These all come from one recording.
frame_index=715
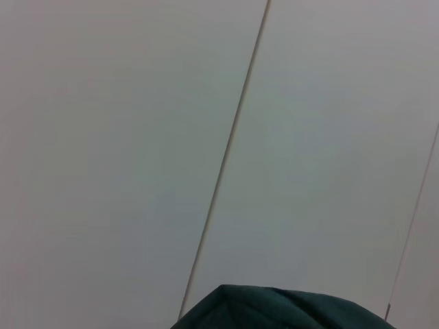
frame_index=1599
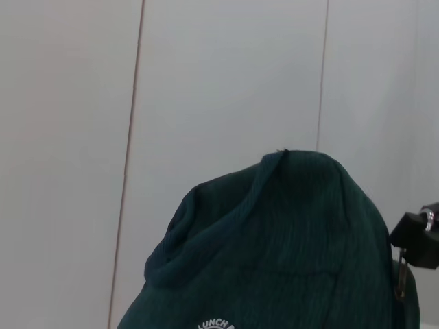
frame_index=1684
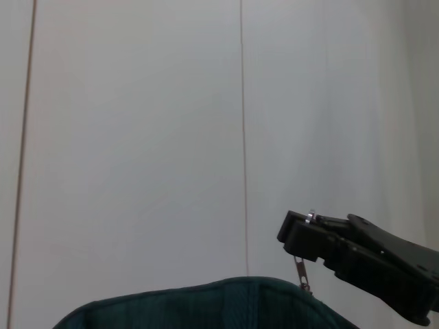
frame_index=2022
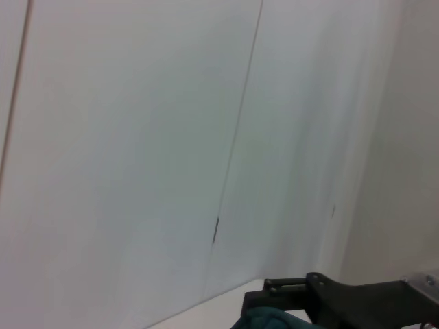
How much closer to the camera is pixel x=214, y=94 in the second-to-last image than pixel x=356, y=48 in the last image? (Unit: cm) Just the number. 47.2
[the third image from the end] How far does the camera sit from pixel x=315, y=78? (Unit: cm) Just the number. 77.0
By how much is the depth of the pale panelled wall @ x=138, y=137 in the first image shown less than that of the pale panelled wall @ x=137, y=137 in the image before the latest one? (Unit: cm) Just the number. 23.3
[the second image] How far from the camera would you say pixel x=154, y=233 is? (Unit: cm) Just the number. 54.5
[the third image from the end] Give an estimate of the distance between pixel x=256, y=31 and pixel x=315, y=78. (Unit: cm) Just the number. 16.5
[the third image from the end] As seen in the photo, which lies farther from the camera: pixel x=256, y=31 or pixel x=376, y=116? pixel x=376, y=116
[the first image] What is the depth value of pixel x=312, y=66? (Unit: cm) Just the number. 41.6
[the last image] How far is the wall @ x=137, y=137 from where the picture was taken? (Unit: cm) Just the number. 46.7
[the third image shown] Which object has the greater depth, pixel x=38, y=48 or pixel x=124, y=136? pixel x=124, y=136
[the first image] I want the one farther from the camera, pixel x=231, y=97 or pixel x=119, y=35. pixel x=231, y=97
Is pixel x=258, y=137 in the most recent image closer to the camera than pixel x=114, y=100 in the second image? no
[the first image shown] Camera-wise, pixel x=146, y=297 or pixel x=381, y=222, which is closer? pixel x=146, y=297
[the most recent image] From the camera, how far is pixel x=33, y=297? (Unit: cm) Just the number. 39.4
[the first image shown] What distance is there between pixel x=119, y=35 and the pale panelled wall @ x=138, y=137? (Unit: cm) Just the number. 7.2
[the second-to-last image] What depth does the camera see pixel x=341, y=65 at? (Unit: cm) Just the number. 111.9
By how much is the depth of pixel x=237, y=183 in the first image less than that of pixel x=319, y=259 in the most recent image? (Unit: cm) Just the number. 95.7
